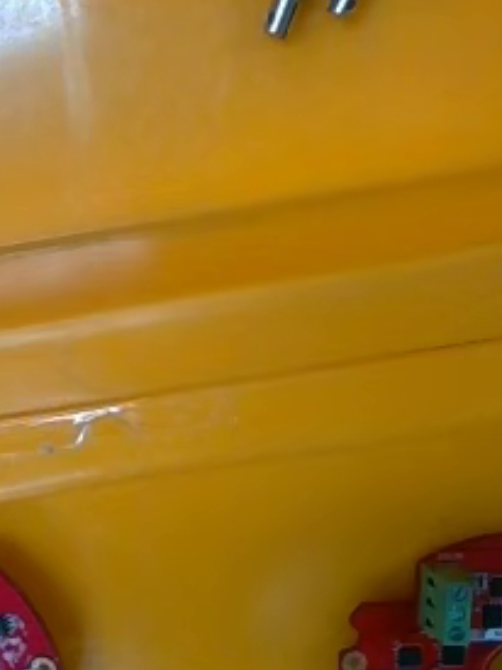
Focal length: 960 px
From this vantage point, how far off is the surface at <486, 88>? Give it in metres. -> 0.211m or so.
I need to know which is nearer the camera, the surface at <471, 171> or the surface at <374, 232>. -> The surface at <374, 232> is closer to the camera.
At what distance from the camera does the surface at <81, 218> appear? Give it in metres. -> Somewhere near 0.212m.
What is the depth value of the surface at <174, 164>? Give it in metres. -> Close to 0.211m.
Checking: how far is the surface at <461, 593> from my camera right now? Give it in metres. -> Roughly 0.222m.
I'd like the distance from the camera to the surface at <183, 559>. Give it in metres. -> Approximately 0.233m.
